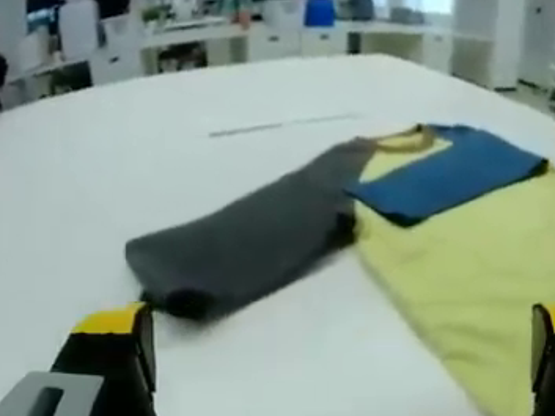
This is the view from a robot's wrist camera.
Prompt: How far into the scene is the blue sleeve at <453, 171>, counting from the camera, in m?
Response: 0.375

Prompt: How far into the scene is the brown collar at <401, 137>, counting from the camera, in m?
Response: 0.471

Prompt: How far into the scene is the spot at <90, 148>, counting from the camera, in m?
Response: 0.519

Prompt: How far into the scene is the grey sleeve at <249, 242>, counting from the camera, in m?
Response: 0.300

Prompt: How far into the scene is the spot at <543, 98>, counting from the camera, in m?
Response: 3.120

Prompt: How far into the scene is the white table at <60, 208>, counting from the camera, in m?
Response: 0.367

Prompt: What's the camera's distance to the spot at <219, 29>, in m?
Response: 2.311

